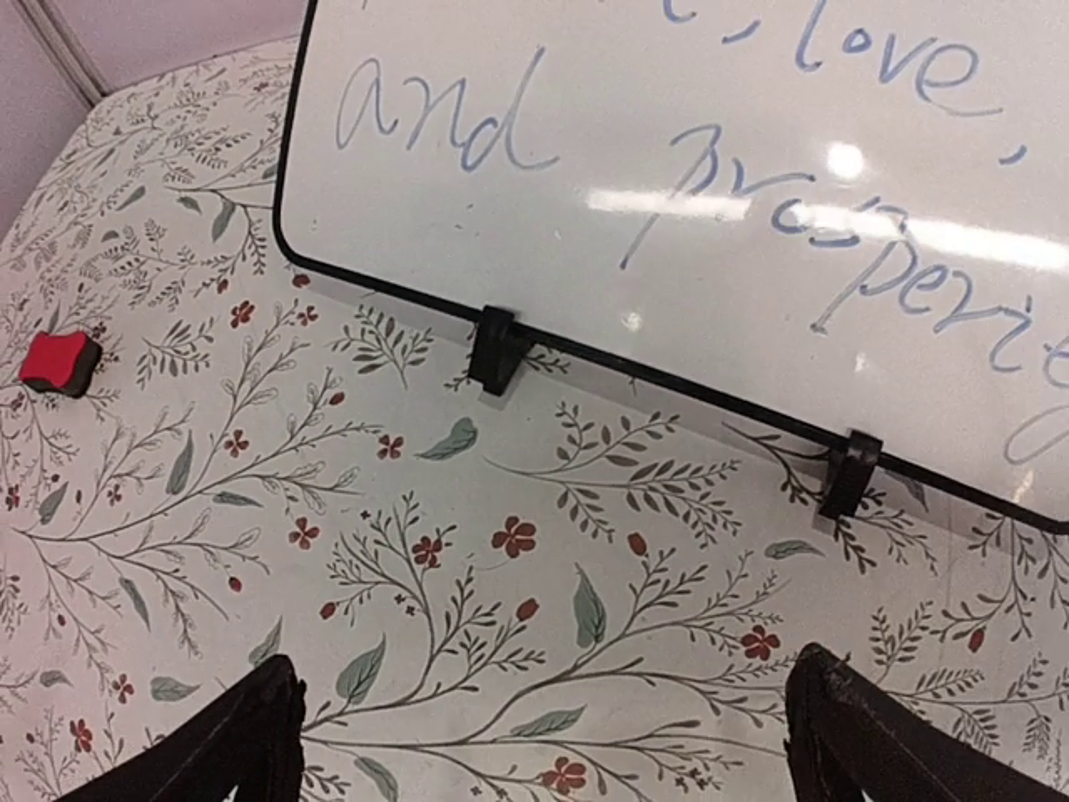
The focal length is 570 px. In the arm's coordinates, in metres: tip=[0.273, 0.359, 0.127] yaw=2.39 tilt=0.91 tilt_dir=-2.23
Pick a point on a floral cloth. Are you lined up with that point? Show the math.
Floral cloth: at (555, 592)
Where the gripper would land if it went straight down: (580, 676)
Offset right in the picture ≈ -0.009 m
Offset up in the picture ≈ 0.033 m
Picture right, in the arm's axes = (cos(yaw), sin(yaw)) = (cos(2.39), sin(2.39)) = (-0.731, 0.683)
Picture up, in the arm's axes = (-sin(yaw), cos(yaw)) = (-0.683, -0.731)
Move = offset right · picture right + offset up · picture up = -0.009 · (-0.731, 0.683) + 0.033 · (-0.683, -0.731) = (-0.016, -0.030) m
New position = tip + move = (0.273, 0.359) + (-0.016, -0.030) = (0.257, 0.329) m
Distance to move = √((-0.016)² + (-0.030)²) = 0.034 m
Lined up (within 0.02 m)? 0.034 ≥ 0.02, so no
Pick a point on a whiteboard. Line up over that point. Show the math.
Whiteboard: at (792, 208)
Where the gripper would land if it went straight down: (580, 676)
Offset right in the picture ≈ 0.086 m
Offset up in the picture ≈ 0.142 m
Picture right, in the arm's axes = (cos(yaw), sin(yaw)) = (cos(2.39), sin(2.39)) = (-0.731, 0.683)
Picture up, in the arm's axes = (-sin(yaw), cos(yaw)) = (-0.683, -0.731)
Move = offset right · picture right + offset up · picture up = 0.086 · (-0.731, 0.683) + 0.142 · (-0.683, -0.731) = (-0.160, -0.045) m
New position = tip + move = (0.273, 0.359) + (-0.160, -0.045) = (0.113, 0.314) m
Distance to move = √((-0.160)² + (-0.045)²) = 0.166 m
Lined up before the move (within 0.02 m)? 0.166 ≥ 0.02, so no
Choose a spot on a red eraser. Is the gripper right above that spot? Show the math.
Red eraser: at (60, 363)
Where the gripper would land if it went straight down: (580, 676)
Offset right in the picture ≈ -0.309 m
Offset up in the picture ≈ 0.151 m
Picture right, in the arm's axes = (cos(yaw), sin(yaw)) = (cos(2.39), sin(2.39)) = (-0.731, 0.683)
Picture up, in the arm's axes = (-sin(yaw), cos(yaw)) = (-0.683, -0.731)
Move = offset right · picture right + offset up · picture up = -0.309 · (-0.731, 0.683) + 0.151 · (-0.683, -0.731) = (0.123, -0.321) m
New position = tip + move = (0.273, 0.359) + (0.123, -0.321) = (0.396, 0.038) m
Distance to move = √(0.123² + (-0.321)²) = 0.344 m
Lined up (within 0.02 m)? 0.344 ≥ 0.02, so no
